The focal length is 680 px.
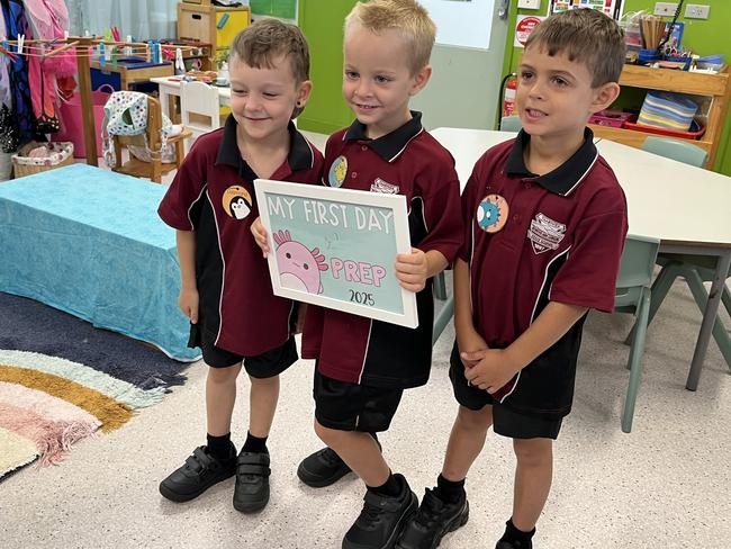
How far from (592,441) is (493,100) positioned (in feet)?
11.3

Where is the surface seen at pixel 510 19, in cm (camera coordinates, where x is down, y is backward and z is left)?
(-182, -483, -103)

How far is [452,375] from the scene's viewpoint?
149 cm

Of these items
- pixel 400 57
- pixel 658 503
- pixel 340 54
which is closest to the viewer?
pixel 400 57

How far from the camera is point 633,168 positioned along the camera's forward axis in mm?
2852

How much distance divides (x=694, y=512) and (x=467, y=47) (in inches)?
156

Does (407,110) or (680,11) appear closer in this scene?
(407,110)

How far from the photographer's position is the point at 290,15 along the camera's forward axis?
19.1ft

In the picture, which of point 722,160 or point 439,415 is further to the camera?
point 722,160

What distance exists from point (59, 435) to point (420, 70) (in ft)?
4.91

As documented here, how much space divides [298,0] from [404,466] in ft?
15.5

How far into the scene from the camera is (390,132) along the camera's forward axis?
1.31 meters

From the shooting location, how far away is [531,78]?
4.06 ft

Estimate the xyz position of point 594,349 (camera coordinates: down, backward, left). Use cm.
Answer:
(31, -281, -95)

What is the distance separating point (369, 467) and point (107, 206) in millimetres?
1604

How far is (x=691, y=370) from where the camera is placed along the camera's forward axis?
8.33ft

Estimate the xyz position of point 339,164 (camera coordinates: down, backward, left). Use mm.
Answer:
(-220, -1359, 53)

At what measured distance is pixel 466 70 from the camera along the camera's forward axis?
16.8 ft

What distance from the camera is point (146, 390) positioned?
224 cm

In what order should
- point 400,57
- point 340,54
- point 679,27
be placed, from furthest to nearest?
point 340,54
point 679,27
point 400,57

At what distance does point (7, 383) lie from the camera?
223 centimetres

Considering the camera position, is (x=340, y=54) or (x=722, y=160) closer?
(x=722, y=160)

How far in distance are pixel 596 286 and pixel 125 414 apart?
1.54m
